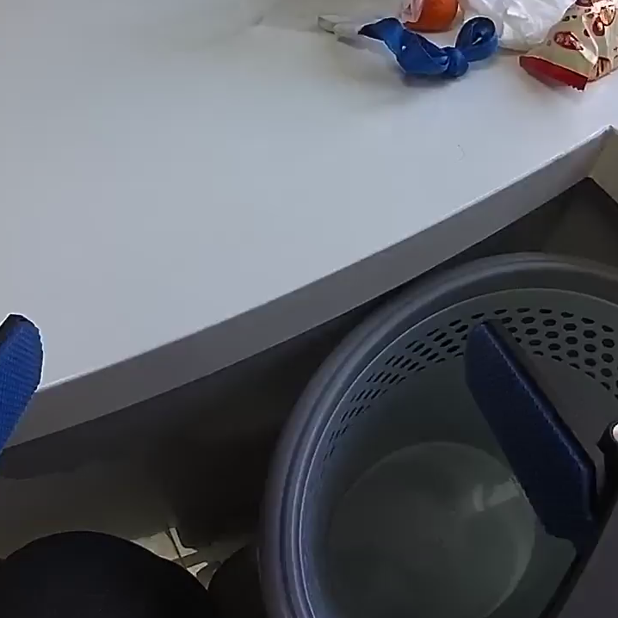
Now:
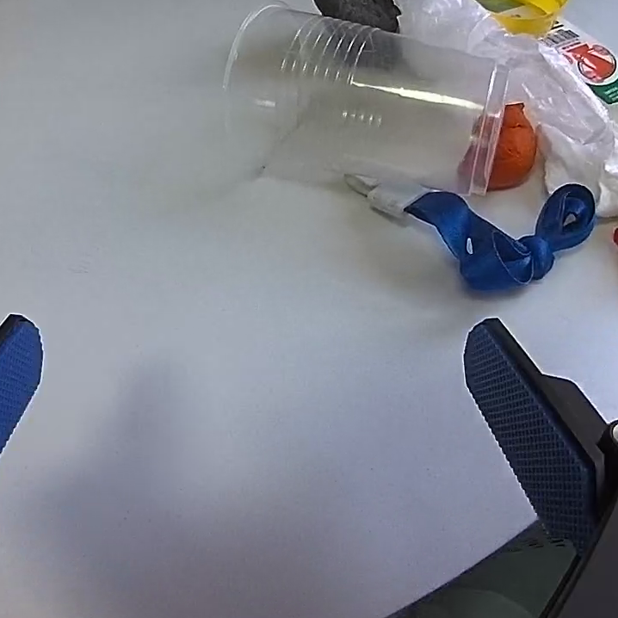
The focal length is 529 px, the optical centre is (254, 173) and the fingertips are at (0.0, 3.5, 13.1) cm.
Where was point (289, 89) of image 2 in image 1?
out of view
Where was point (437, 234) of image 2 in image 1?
[384, 47]
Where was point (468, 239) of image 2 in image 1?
[403, 44]
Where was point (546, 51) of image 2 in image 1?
out of view
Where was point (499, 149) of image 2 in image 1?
out of view
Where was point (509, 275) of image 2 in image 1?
[432, 62]
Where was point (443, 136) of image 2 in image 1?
out of view
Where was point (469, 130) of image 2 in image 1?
out of view
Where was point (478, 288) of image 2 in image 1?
[415, 79]
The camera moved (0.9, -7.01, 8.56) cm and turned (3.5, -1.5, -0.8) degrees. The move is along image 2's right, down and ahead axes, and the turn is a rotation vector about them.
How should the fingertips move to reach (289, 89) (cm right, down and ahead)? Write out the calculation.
In image 1: out of view, so can't triangulate
Estimated depth ≈ 18.5 cm
Right of the camera = (x − centre x) × depth / focal length = (289 − 254) × 18.5 / 529 = 1.2 cm
Down from the camera = (y − centre y) × depth / focal length = (89 − 173) × 18.5 / 529 = -2.9 cm
From the fingertips = (right, down, depth) − fingertips = (1.2, -2.9, 18.5) − (0.0, 3.5, 13.1) = (1.2, -6.4, 5.4) cm
Would the fingertips close on that exact spot? no
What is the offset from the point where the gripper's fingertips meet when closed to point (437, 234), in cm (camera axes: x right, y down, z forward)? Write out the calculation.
In image 1: (384, 47)
Lens distortion: small
Corrected for the turn = (384, 47) rotated by (-3.5, 1.5, 0.8) degrees = (399, 82)
Disparity in y = 82 − 234 = -152 px
Pixels from centre = 82 − 173 = -91 px
Depth = (focal length × move down − pixels from centre × move ahead) / disparity = (529 × (-7.01) − (-91) × 8.56) / (-152) = (-3708.29 − (-778.96)) / (-152) = -2929.33 / (-152) = 19.3 cm
Right of the camera ≈ 7.0 cm
Down from the camera ≈ 2.3 cm
From the fingertips = (right, down, depth) − fingertips = (7.0, 2.3, 19.3) − (0.0, 3.5, 13.1) = (7.0, -1.2, 6.2) cm
Would the fingertips close on that exact spot? no
